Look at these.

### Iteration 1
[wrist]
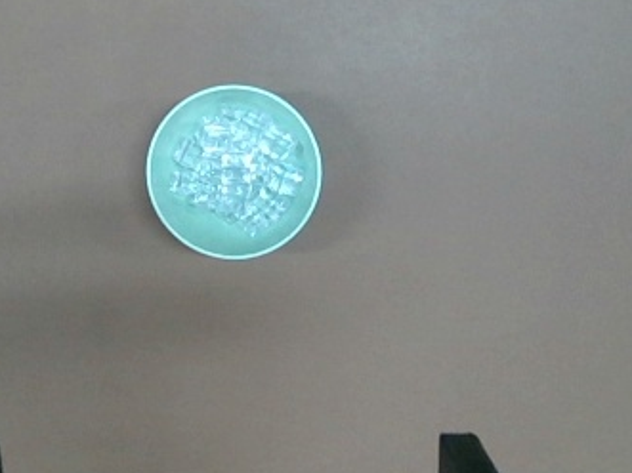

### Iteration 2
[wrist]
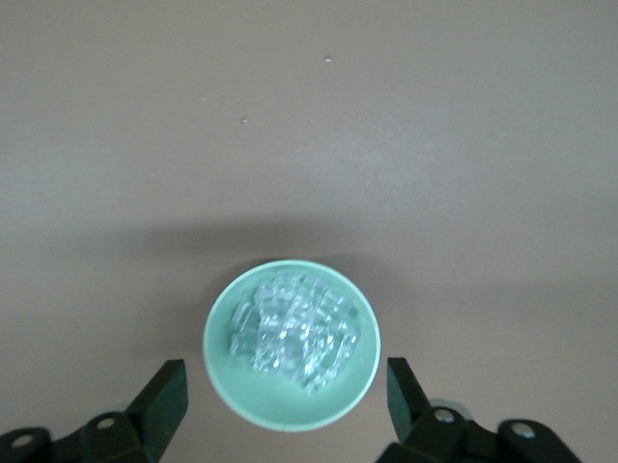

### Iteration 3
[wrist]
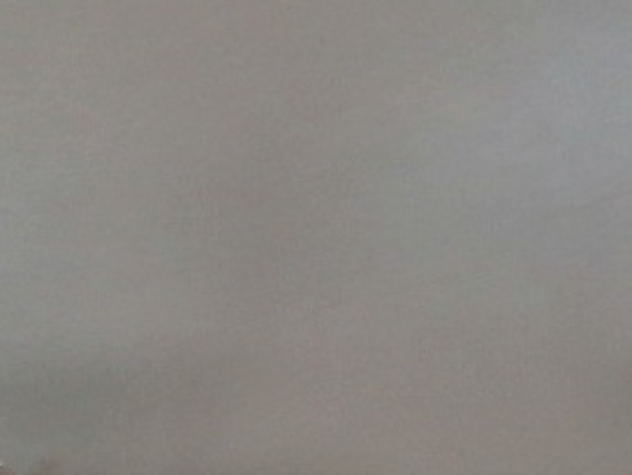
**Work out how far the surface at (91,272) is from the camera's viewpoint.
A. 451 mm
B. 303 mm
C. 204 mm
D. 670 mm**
A. 451 mm

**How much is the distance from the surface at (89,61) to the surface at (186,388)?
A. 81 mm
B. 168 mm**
B. 168 mm

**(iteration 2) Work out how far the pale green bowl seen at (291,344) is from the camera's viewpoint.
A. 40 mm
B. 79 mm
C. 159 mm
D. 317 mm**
D. 317 mm

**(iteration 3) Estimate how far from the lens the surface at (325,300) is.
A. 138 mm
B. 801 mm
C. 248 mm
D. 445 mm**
D. 445 mm

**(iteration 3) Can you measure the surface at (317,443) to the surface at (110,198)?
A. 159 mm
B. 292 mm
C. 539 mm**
A. 159 mm

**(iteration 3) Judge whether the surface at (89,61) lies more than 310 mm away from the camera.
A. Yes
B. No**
A. Yes

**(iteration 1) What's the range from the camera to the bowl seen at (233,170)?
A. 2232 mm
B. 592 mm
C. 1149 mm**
B. 592 mm

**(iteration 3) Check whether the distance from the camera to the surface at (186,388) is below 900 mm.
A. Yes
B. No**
A. Yes

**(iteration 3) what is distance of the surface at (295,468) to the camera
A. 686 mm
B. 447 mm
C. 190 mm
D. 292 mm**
B. 447 mm

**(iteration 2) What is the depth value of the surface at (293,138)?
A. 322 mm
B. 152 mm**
A. 322 mm

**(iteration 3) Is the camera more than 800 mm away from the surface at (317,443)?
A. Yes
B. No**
B. No

